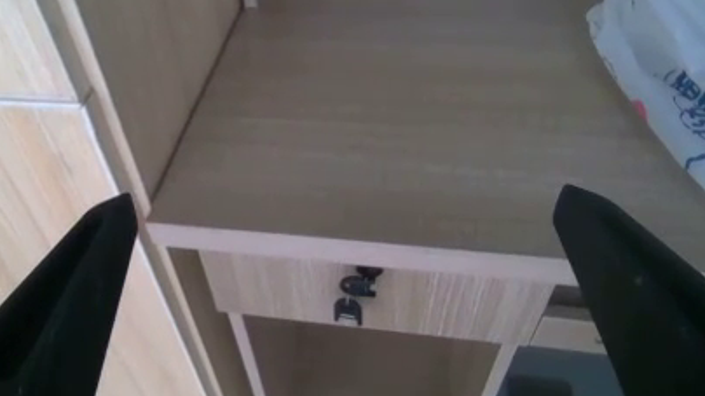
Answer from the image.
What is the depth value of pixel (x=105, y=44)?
Approx. 35.9 cm
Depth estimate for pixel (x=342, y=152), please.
Approx. 48.5 cm
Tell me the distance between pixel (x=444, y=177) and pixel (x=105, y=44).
Approx. 26.7 cm
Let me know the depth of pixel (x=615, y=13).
Approx. 50.5 cm
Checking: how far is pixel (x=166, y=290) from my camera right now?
Approx. 50.3 cm
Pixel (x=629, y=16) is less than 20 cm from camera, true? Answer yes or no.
No
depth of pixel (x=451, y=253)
Approx. 42.1 cm
